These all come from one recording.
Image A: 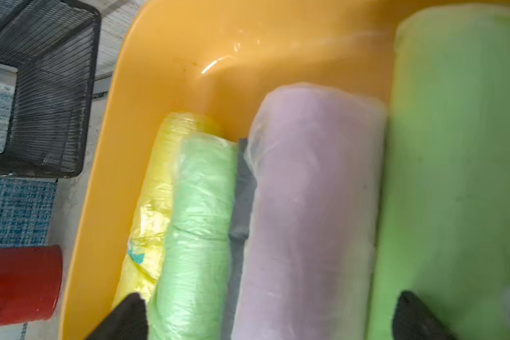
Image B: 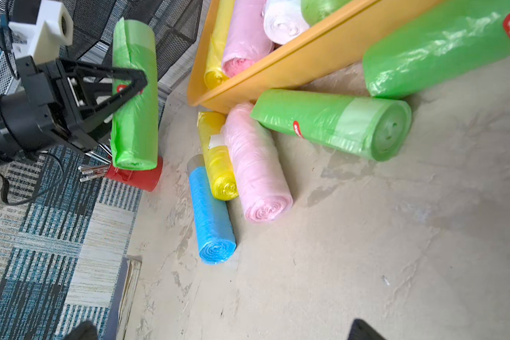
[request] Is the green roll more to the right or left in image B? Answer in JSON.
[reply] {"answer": "left"}
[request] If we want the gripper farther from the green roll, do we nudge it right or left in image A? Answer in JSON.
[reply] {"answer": "left"}
